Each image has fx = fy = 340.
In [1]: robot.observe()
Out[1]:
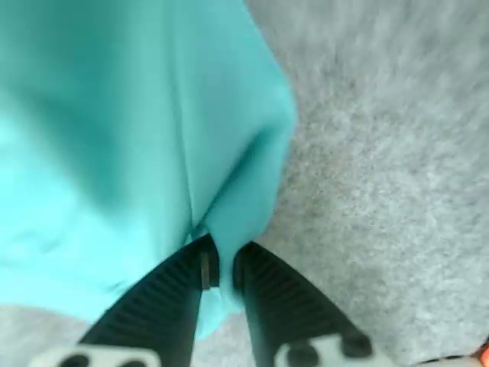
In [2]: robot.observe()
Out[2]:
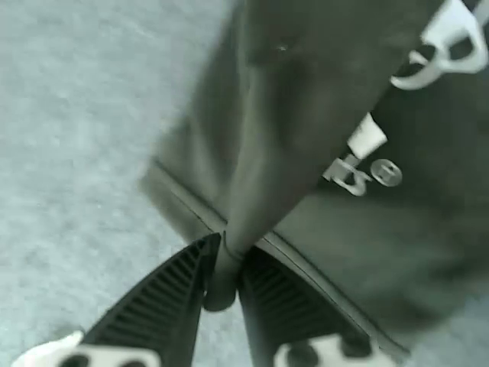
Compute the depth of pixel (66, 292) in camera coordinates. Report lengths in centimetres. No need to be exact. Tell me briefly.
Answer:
Depth: 24 cm.
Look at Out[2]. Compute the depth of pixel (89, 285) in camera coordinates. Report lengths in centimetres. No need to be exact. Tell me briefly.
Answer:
Depth: 24 cm.
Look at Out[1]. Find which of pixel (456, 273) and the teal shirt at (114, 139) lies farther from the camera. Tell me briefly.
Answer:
Pixel (456, 273).
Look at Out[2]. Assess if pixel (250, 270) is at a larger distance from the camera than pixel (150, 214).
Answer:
No
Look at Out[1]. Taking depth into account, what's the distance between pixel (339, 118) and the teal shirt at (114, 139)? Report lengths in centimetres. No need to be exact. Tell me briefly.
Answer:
Approximately 9 cm.
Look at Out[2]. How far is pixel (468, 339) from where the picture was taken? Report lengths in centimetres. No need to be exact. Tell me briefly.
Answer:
Close to 19 cm.
